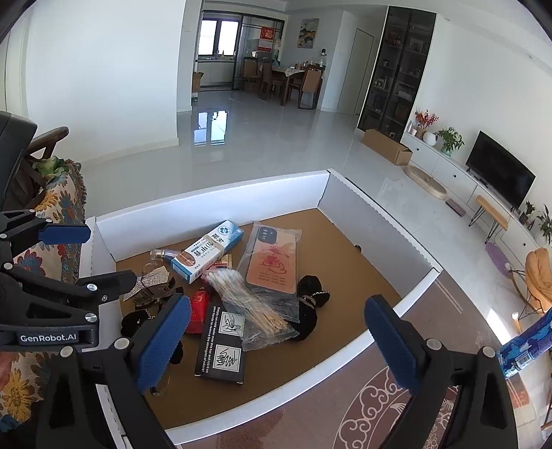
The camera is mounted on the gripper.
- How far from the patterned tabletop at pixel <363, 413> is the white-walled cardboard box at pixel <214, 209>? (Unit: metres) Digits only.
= 0.40
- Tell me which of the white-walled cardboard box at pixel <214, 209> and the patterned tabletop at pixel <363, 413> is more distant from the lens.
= white-walled cardboard box
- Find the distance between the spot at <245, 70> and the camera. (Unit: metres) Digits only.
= 3.84
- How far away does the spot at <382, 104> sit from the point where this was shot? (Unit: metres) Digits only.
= 2.77
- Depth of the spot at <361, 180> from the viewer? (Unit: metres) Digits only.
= 1.94
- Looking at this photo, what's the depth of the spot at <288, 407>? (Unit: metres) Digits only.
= 0.21
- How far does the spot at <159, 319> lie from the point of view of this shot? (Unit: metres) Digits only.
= 0.09
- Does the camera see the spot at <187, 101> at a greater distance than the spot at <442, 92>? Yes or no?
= yes
